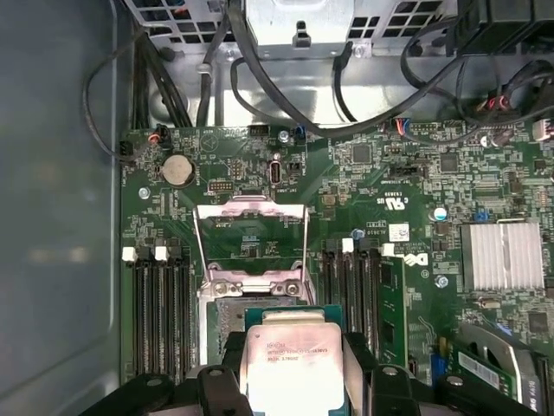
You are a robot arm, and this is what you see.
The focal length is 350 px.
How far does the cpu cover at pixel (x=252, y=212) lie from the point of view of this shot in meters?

About 0.227 m

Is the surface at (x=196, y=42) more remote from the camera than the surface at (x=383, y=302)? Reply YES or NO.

YES

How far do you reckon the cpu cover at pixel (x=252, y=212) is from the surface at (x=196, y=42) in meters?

About 0.128 m

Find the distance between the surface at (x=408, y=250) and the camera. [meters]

About 0.224 m

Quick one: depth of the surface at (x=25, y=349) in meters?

About 0.145 m

